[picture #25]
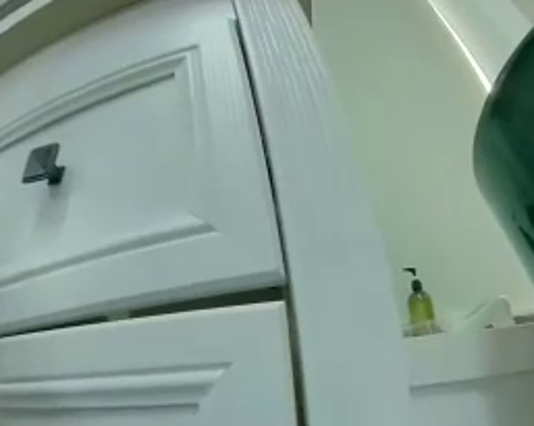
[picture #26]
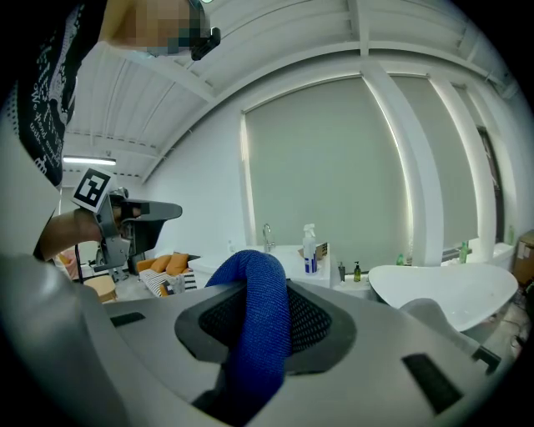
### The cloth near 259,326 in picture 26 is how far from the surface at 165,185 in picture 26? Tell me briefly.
Somewhere around 325.3 cm.

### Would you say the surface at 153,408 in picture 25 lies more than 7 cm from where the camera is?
yes

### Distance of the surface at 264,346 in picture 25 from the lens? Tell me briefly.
Looks like 14.4 cm.

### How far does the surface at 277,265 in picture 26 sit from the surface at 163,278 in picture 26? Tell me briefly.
213.7 cm

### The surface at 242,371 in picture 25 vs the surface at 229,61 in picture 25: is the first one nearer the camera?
yes

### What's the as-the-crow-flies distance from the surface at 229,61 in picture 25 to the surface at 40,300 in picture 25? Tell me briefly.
About 21.3 cm apart.

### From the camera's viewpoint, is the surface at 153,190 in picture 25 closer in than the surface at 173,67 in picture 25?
yes

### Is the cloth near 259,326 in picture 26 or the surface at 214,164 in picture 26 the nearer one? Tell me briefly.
Going with the cloth near 259,326 in picture 26.

